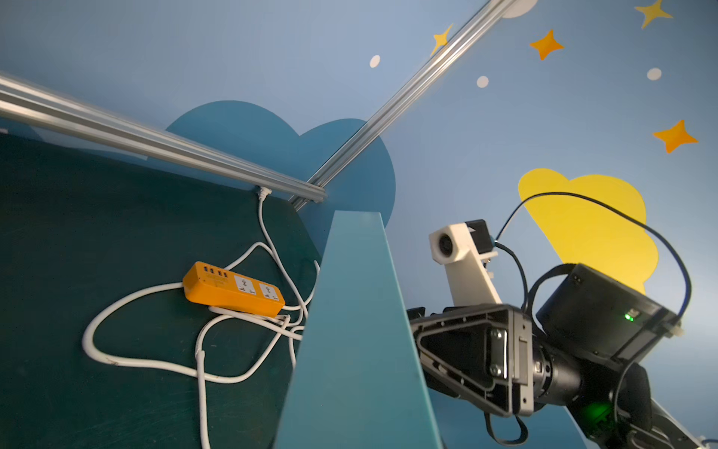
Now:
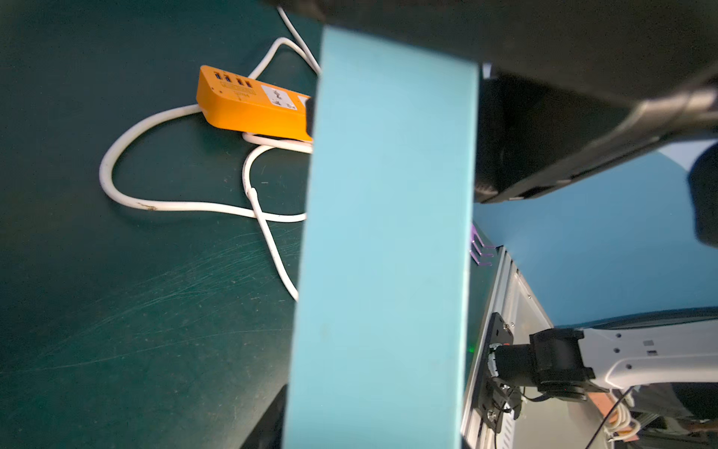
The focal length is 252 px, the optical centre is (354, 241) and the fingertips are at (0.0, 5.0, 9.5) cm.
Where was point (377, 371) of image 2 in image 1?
out of view
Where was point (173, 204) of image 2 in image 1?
[132, 360]
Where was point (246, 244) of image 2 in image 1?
[179, 402]
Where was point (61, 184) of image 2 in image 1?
[49, 337]
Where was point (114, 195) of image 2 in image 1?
[89, 350]
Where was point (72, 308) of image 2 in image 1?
out of view
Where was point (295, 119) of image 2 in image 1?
[253, 300]
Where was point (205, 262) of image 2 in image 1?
[135, 418]
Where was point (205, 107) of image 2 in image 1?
[187, 286]
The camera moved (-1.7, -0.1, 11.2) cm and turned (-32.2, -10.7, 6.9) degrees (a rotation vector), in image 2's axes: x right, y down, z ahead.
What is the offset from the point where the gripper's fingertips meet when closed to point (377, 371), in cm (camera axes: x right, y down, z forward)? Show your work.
Match in image 1: out of view, so can't triangulate
Estimated depth ≈ 5.6 cm
Right of the camera ≈ 0.5 cm
Down from the camera ≈ 2.7 cm
From the fingertips = (right, down, depth) − fingertips = (0.5, 2.7, 5.6) − (0.0, 5.0, 9.5) = (0.5, -2.3, -3.9) cm
Between the fingers? no
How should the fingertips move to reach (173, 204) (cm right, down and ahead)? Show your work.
Match in image 1: (132, 360)
Lens distortion: small, but non-square pixels can throw off triangulation
Estimated depth ≈ 21.6 cm
Right of the camera ≈ -15.5 cm
Down from the camera ≈ -3.0 cm
From the fingertips = (right, down, depth) − fingertips = (-15.5, -3.0, 21.6) − (0.0, 5.0, 9.5) = (-15.5, -8.0, 12.1) cm
Between the fingers? no
